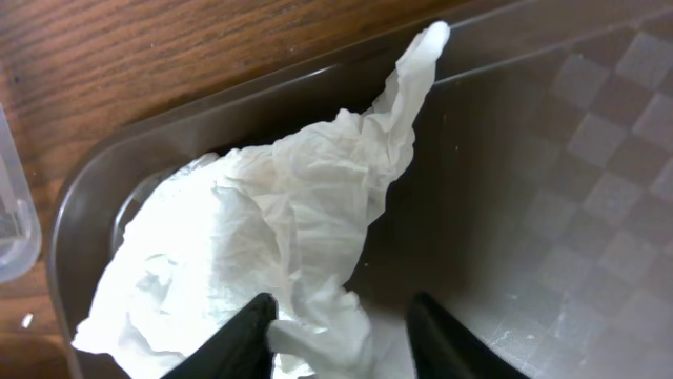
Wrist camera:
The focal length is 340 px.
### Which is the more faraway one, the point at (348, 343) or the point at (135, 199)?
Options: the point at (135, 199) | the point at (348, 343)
the point at (135, 199)

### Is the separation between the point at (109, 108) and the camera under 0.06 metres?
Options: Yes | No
No

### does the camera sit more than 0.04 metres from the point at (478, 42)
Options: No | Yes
Yes

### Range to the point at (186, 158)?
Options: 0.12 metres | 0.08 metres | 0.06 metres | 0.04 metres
0.12 metres

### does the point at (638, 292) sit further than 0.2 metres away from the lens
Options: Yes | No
No

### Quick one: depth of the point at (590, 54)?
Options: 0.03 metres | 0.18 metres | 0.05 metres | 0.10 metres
0.10 metres

